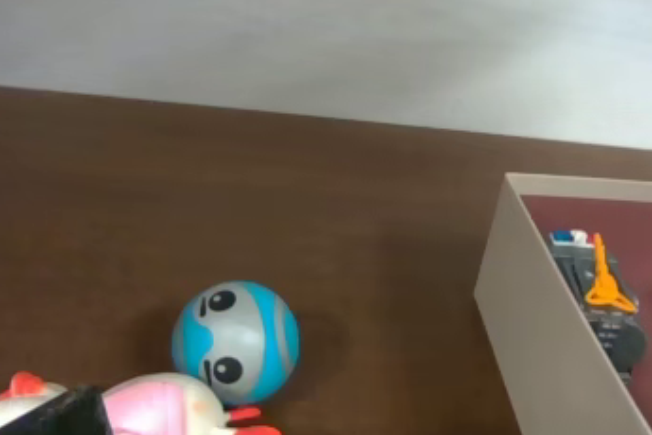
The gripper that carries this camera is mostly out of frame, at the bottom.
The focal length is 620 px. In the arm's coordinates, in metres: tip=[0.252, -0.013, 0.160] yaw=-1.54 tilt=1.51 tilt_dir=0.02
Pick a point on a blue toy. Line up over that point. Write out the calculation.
Blue toy: at (235, 345)
Spot straight below the gripper: below the image
Offset right in the image ≈ -0.059 m
Offset up in the image ≈ 0.137 m
Image right, in the arm's axes = (cos(yaw), sin(yaw)) = (cos(-1.54), sin(-1.54)) = (0.031, -1.000)
Image up, in the arm's axes = (-sin(yaw), cos(yaw)) = (1.000, 0.031)
Move = offset right × image right + offset up × image up = -0.059 × (0.031, -1.000) + 0.137 × (1.000, 0.031) = (0.135, 0.063) m
New position = tip + move = (0.252, -0.013) + (0.135, 0.063) = (0.387, 0.050) m
Length of the move = √(0.135² + 0.063²) = 0.149 m
Lined up to begin with (within 0.02 m)? 0.149 ≥ 0.02, so no
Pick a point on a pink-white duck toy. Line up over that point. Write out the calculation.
Pink-white duck toy: at (169, 417)
Spot straight below the gripper: below the image
Offset right in the image ≈ -0.074 m
Offset up in the image ≈ 0.096 m
Image right, in the arm's axes = (cos(yaw), sin(yaw)) = (cos(-1.54), sin(-1.54)) = (0.031, -1.000)
Image up, in the arm's axes = (-sin(yaw), cos(yaw)) = (1.000, 0.031)
Move = offset right × image right + offset up × image up = -0.074 × (0.031, -1.000) + 0.096 × (1.000, 0.031) = (0.094, 0.077) m
New position = tip + move = (0.252, -0.013) + (0.094, 0.077) = (0.346, 0.064) m
Length of the move = √(0.094² + 0.077²) = 0.122 m
Lined up to begin with (within 0.02 m)? 0.122 ≥ 0.02, so no
